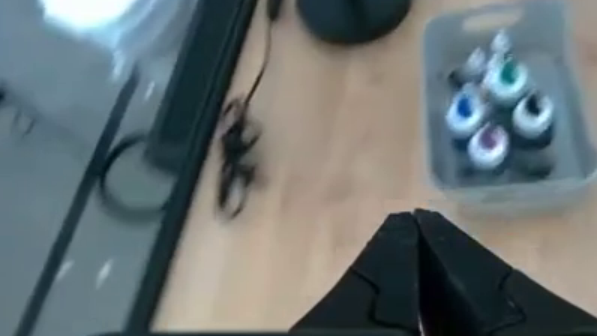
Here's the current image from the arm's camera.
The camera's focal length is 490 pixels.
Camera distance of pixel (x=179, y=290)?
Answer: 55 centimetres
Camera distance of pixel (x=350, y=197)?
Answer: 51 centimetres
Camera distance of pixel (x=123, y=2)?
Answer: 122 centimetres
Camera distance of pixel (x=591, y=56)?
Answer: 47 centimetres
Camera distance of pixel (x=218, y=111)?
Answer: 62 centimetres
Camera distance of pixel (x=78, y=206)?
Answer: 179 centimetres
